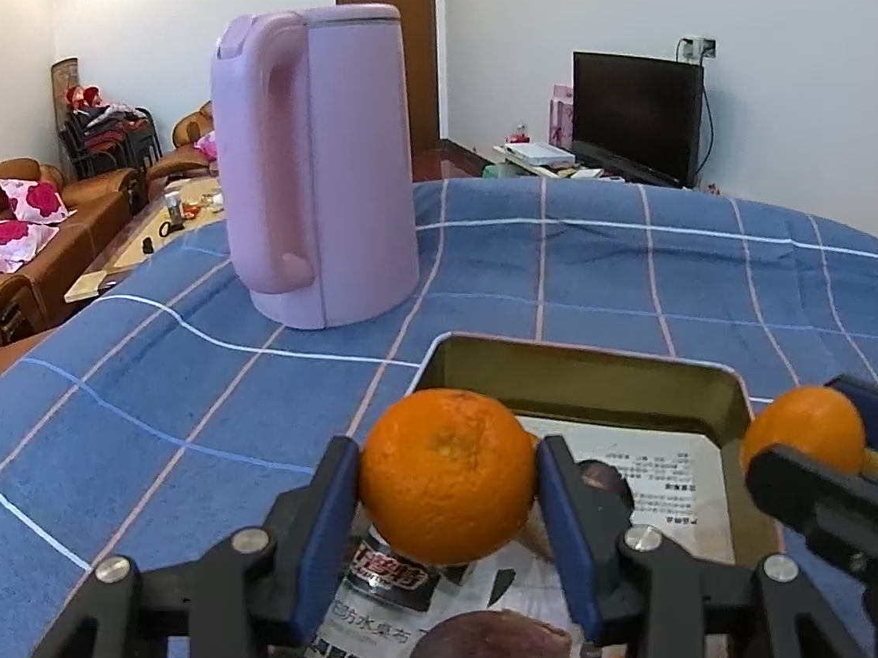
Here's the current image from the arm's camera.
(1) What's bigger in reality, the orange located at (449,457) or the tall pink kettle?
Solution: the tall pink kettle
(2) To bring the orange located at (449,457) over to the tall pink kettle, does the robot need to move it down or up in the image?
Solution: up
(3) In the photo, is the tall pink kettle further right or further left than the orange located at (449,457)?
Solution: left
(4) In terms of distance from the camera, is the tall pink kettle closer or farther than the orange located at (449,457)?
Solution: farther
